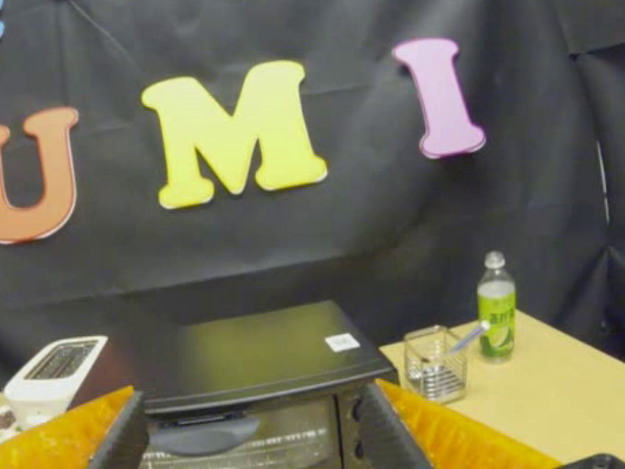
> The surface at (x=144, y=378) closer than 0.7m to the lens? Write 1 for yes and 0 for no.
1
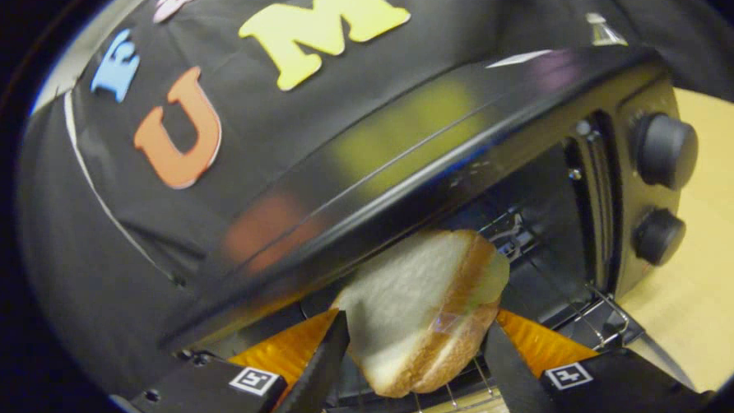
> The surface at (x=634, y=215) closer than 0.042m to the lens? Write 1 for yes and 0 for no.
0
